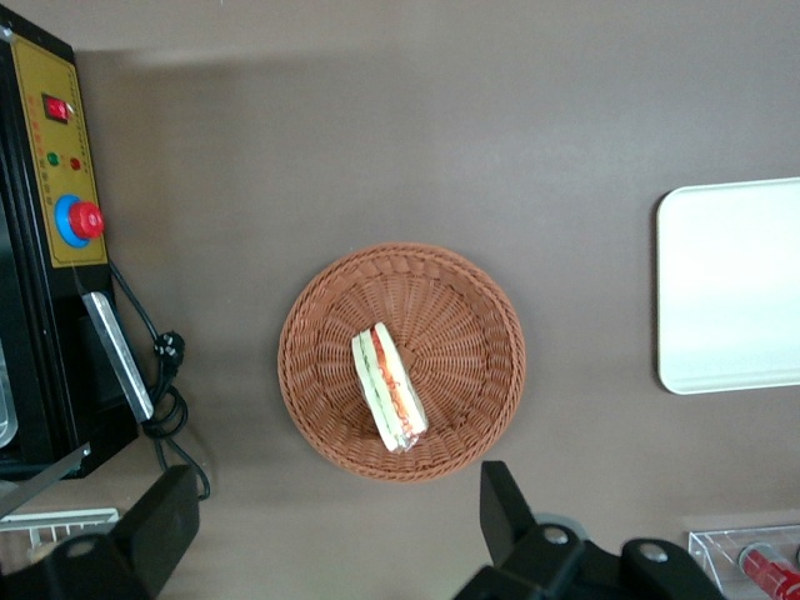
Q1. What does the basket at (463, 314) measure across? Measure in millimetres.
A1. 295

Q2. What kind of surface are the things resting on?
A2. A plain greyish-beige flat surface.

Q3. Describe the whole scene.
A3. A wrapped sandwich lies in a round woven basket in the middle of a plain surface. A black machine with buttons and a coiled cable is on the left, and a pale rectangular tray is on the right. Black gripper parts show along the bottom edge, with a clear container holding a red cylindrical item in the lower right corner.

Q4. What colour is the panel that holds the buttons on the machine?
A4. The panel is yellow-gold.

